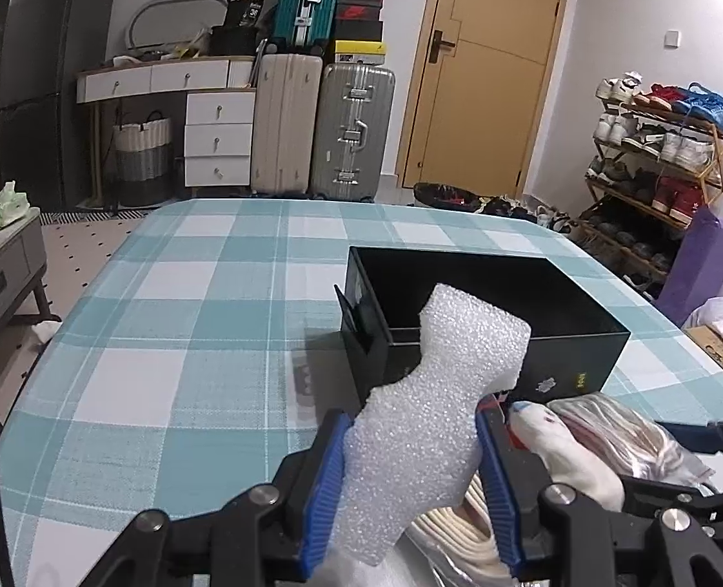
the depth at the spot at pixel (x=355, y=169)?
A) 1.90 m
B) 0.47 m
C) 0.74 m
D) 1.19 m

A

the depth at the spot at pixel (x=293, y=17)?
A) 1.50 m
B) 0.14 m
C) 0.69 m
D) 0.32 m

A

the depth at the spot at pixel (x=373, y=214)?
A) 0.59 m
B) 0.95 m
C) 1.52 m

A

